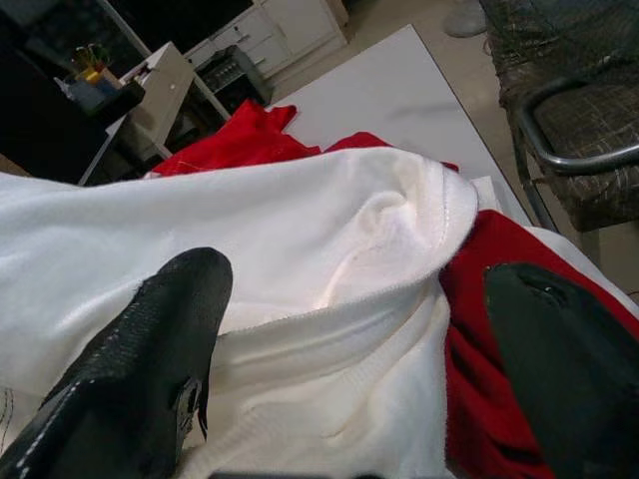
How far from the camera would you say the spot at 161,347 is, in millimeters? about 64 mm
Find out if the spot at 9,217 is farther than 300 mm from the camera nope
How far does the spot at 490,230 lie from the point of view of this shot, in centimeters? about 19 cm
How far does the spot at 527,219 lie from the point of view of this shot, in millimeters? about 254 mm
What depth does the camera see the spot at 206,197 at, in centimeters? about 17 cm
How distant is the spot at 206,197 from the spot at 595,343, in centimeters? about 14 cm
